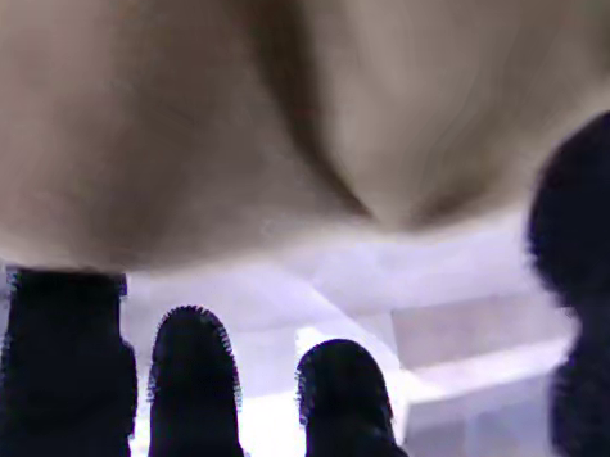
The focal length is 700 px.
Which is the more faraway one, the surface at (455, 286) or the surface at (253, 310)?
the surface at (455, 286)
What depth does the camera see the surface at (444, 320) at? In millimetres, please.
751 mm
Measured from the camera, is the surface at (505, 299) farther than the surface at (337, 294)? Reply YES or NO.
YES
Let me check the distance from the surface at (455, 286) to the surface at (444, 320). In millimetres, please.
36 mm
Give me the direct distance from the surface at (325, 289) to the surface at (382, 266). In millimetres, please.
64 mm
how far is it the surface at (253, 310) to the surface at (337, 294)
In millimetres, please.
87 mm
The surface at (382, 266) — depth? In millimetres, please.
692 mm
